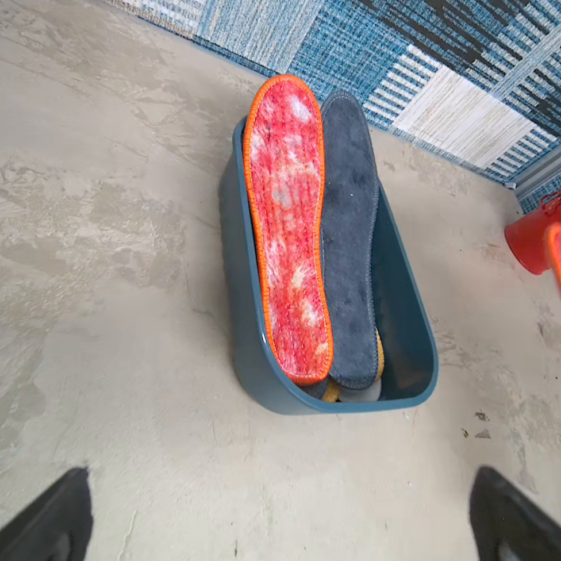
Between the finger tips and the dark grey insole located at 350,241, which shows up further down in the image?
the finger tips
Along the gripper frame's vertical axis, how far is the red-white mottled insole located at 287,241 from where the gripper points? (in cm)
3 cm down
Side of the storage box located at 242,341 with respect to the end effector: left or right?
left
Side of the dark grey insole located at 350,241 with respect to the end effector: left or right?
right
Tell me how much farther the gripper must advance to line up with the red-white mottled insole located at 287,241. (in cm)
21 cm
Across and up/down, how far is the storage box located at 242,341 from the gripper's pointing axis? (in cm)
3 cm left, 8 cm down
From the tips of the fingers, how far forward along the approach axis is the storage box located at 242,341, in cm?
15 cm
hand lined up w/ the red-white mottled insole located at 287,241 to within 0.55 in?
no
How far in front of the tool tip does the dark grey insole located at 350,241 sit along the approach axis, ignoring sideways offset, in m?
0.26 m
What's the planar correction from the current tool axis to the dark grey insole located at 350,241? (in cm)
6 cm right, 5 cm down
